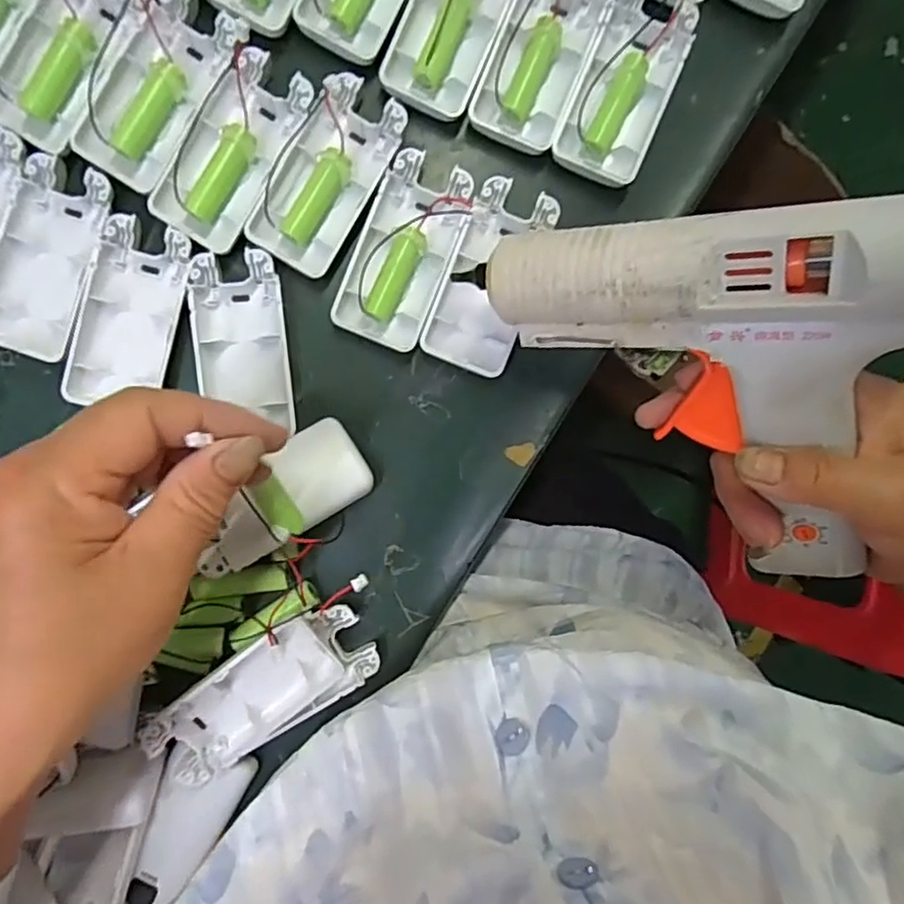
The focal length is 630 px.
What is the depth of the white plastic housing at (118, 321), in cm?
32.0
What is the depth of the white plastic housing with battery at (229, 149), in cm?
31.7
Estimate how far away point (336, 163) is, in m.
0.311
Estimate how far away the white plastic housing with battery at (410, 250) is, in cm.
32.4
